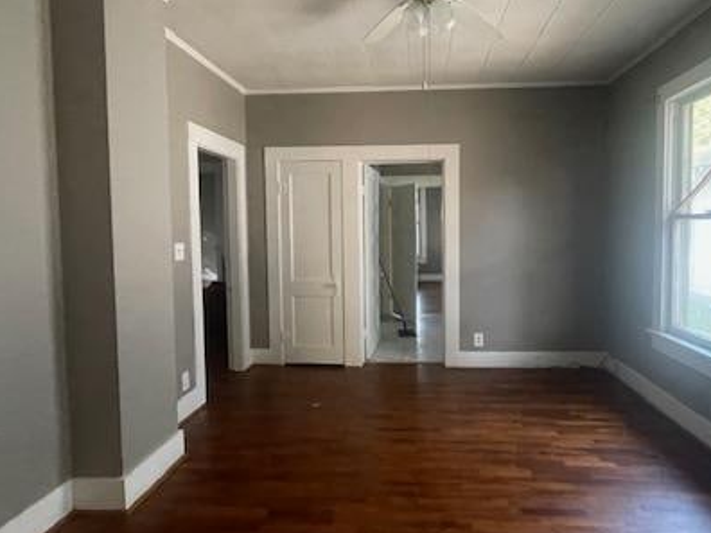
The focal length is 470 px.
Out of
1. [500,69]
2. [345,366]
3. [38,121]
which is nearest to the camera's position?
[38,121]

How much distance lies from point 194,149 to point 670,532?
3508mm

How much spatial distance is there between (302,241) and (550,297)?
2350 mm

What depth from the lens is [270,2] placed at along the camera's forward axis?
2658mm

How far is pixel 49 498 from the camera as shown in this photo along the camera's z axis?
2204 millimetres

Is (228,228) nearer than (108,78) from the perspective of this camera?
No

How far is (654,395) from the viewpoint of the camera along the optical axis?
325 centimetres

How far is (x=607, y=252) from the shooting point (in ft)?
13.3

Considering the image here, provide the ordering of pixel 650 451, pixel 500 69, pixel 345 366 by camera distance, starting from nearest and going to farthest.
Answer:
pixel 650 451 → pixel 500 69 → pixel 345 366

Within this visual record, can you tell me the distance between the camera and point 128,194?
91.6 inches

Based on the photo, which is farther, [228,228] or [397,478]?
[228,228]

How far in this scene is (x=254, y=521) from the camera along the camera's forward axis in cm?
219

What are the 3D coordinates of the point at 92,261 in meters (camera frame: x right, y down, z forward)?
(-1.17, -0.03, 2.23)

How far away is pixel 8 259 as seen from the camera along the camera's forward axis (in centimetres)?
198

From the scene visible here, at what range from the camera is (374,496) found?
7.62 ft

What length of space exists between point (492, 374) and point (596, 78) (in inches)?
108

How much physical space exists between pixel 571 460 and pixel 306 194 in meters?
3.05

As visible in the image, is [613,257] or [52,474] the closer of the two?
[52,474]

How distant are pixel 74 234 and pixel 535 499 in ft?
8.08

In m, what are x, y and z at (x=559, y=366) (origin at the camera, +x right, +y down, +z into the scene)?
(1.88, 0.92, 4.19)

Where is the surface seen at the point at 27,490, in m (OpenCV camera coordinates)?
(-1.34, 0.93, 2.10)

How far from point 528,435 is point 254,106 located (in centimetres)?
357

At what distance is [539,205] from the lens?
13.6 feet
